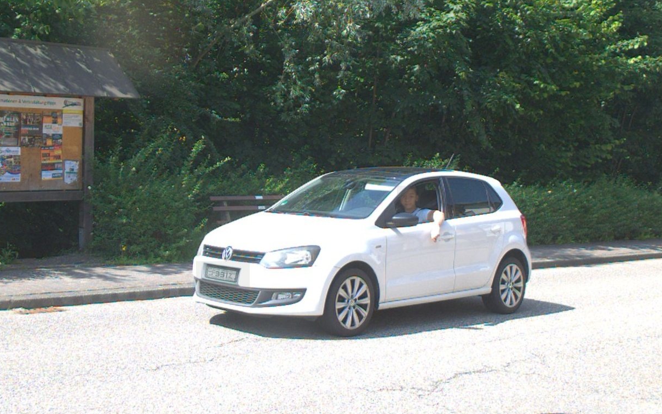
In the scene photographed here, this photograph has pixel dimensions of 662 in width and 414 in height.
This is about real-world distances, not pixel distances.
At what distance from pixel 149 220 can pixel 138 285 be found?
6.83 feet

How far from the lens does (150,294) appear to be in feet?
30.9

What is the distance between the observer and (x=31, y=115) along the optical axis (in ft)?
36.6

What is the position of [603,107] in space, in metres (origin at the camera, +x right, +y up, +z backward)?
(7.38, 2.58, -24.48)

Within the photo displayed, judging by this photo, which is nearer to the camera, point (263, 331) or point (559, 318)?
point (263, 331)

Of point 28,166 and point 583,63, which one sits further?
point 583,63

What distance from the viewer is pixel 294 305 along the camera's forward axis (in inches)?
307

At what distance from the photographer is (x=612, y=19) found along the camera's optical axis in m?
19.6

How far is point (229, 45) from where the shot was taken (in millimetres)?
17884

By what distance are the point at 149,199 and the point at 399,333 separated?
4.79 metres

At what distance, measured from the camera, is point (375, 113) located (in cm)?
1837

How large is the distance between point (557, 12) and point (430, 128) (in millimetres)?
3558

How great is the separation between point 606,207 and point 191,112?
9.47 m

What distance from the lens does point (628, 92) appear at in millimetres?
20870

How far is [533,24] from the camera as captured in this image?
17976 millimetres

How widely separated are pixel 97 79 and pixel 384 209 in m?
4.12

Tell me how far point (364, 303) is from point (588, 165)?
46.0ft

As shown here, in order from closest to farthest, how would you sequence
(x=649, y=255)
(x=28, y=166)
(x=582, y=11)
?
(x=28, y=166), (x=649, y=255), (x=582, y=11)

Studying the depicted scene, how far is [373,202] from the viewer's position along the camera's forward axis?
32.9 feet

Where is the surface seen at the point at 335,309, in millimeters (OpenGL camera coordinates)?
(37, -851, -7735)

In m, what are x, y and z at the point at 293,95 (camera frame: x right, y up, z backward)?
(-0.66, 1.88, -15.61)

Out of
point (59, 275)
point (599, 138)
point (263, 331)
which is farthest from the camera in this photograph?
point (599, 138)

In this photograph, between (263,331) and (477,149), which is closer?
(263,331)
